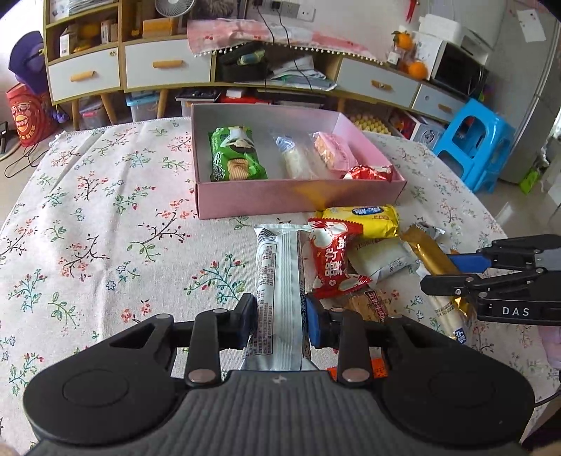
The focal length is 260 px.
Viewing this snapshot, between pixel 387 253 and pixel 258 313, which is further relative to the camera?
pixel 387 253

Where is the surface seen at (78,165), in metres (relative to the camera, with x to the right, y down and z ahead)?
(-0.283, -0.103, 0.279)

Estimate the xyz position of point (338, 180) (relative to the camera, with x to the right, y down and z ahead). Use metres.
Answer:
(0.063, -0.060, 0.263)

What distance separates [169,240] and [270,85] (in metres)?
0.98

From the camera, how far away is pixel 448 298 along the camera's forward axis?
18.6 centimetres

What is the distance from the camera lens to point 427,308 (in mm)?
230

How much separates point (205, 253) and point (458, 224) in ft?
1.21

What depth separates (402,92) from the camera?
108.1 cm

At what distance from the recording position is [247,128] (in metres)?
0.31

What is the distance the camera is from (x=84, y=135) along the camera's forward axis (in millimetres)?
327

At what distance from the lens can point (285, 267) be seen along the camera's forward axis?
15.5cm

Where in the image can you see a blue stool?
[473, 147]

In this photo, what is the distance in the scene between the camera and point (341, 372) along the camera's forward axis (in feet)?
0.20

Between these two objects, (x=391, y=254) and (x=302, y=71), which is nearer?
(x=391, y=254)

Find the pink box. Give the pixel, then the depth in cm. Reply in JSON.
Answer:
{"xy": [281, 196], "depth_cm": 25.9}

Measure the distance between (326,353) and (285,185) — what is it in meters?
0.16

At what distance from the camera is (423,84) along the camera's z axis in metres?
1.04

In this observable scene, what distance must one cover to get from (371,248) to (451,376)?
20.8cm

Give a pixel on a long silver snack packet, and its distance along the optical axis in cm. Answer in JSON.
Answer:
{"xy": [277, 267], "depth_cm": 15.6}

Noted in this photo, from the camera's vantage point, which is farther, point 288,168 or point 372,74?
point 372,74

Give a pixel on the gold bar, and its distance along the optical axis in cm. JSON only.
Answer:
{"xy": [426, 249], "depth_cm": 20.6}
